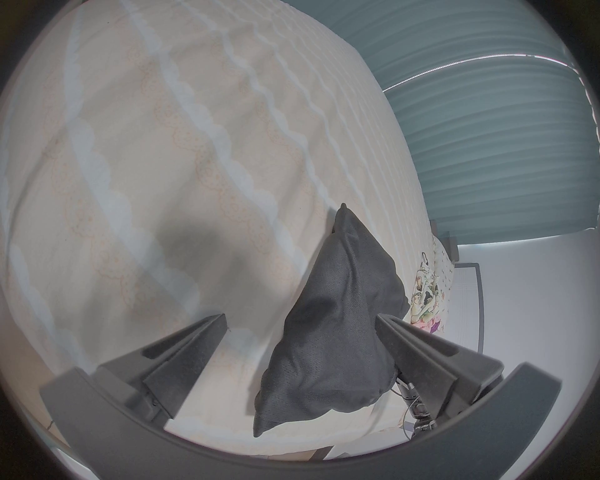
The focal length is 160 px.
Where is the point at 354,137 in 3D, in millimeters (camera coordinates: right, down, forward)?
(97, -179, 247)

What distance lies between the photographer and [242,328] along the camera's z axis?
0.320 feet

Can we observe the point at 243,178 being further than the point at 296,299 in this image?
No

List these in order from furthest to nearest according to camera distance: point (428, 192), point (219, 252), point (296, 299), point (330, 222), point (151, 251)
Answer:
point (428, 192) → point (330, 222) → point (296, 299) → point (219, 252) → point (151, 251)

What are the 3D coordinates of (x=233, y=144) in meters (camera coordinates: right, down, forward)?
(-0.048, -0.070, 0.104)

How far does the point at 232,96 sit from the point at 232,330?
179mm

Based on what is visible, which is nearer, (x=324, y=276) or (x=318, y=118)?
(x=324, y=276)

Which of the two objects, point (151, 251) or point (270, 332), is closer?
point (151, 251)

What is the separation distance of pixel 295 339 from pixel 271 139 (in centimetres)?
16.6

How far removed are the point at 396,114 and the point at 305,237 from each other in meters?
1.561

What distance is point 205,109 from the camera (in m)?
0.088

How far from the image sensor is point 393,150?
46.5 cm

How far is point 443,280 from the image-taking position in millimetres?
912

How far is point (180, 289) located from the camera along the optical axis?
2.99 inches

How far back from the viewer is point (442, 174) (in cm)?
108.7

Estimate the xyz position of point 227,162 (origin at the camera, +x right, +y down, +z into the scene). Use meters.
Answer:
(-0.049, -0.054, 0.101)

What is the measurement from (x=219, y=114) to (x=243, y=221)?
8.5 cm

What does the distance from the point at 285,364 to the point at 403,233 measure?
1.430 ft

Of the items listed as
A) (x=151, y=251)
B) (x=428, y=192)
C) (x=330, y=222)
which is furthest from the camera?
(x=428, y=192)

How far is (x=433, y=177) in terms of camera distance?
3.792 ft

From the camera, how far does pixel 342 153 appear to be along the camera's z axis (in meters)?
0.208

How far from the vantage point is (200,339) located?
2.40 inches

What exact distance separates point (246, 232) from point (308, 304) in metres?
0.074
